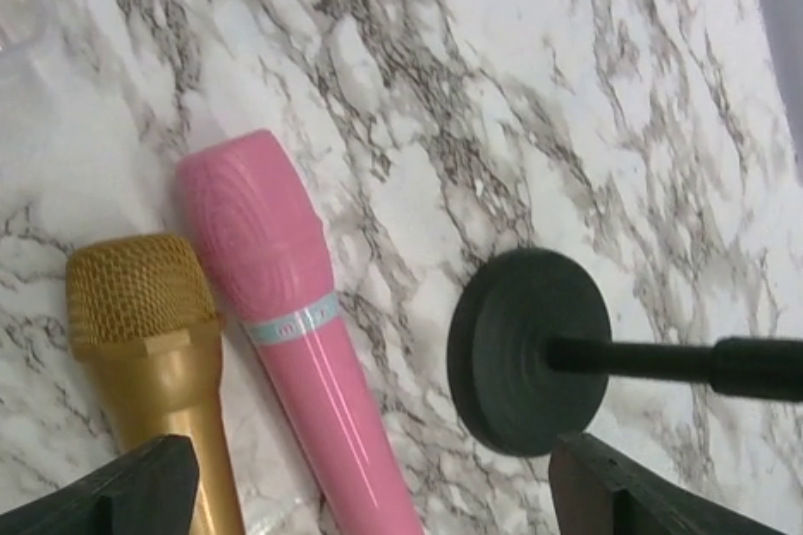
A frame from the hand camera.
(1) The gold microphone seen at 141,310 left of the jaws? Answer in JSON.
Solution: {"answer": true}
(2) Along the horizontal axis, is the pink microphone seen at 255,224 left of the end effector? Answer in JSON.
Solution: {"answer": true}
(3) To reach the gold microphone seen at 141,310 in this image, which way should the pink microphone seen at 255,224 go vertically? Answer in JSON.
Solution: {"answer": "down"}
